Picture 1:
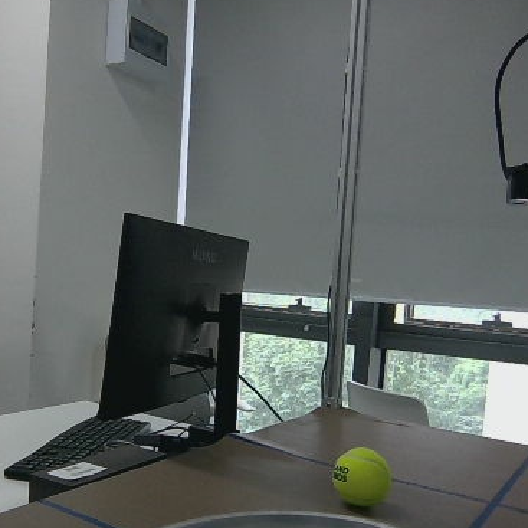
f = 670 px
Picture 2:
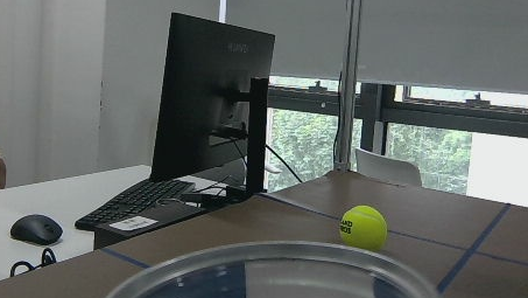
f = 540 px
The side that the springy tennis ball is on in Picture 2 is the right.
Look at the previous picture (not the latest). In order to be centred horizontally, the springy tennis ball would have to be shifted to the left.
